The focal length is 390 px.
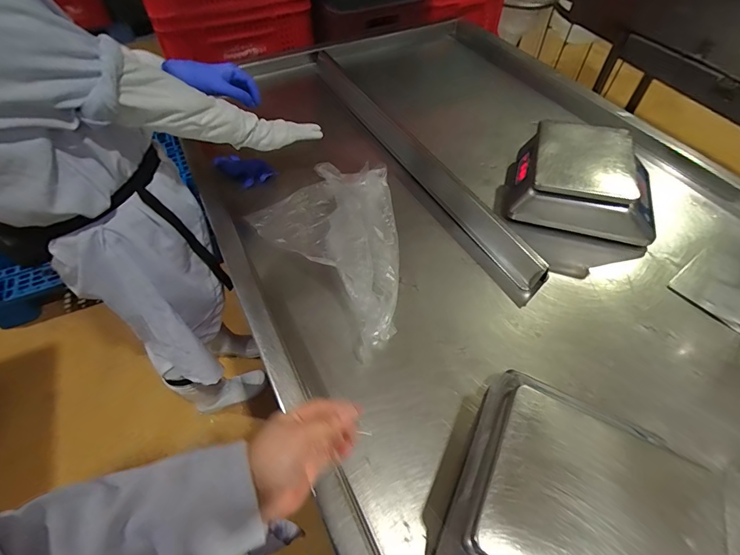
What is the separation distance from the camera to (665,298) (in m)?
0.701

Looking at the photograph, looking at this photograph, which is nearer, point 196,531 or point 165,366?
point 196,531

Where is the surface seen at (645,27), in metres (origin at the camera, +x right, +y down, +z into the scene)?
(1.071, -0.970, 1.508)

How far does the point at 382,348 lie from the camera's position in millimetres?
643

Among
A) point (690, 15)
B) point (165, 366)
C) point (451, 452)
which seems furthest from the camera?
point (690, 15)

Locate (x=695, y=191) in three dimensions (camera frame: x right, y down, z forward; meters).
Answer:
(0.764, -0.202, 0.910)

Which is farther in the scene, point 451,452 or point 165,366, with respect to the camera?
point 165,366

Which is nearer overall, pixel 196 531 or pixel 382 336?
pixel 196 531

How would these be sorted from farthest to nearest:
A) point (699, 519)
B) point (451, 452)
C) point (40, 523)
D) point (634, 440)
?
1. point (451, 452)
2. point (634, 440)
3. point (699, 519)
4. point (40, 523)

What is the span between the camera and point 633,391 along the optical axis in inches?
23.69

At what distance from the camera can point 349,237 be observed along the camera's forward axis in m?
0.719

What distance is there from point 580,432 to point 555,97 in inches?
39.84

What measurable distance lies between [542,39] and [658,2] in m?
0.867

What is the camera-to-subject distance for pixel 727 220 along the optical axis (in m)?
0.824

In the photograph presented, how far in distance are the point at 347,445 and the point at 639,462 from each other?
0.322 m

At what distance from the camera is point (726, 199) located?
0.890 meters

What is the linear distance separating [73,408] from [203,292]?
3.543 ft

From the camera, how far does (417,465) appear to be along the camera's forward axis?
0.527 meters

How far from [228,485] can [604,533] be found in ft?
1.166

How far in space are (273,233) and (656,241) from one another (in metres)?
0.759

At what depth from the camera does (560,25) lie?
6.998 ft

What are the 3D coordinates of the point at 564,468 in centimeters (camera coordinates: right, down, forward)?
(20.3, 19.9, 40.6)

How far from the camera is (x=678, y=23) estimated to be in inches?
55.59
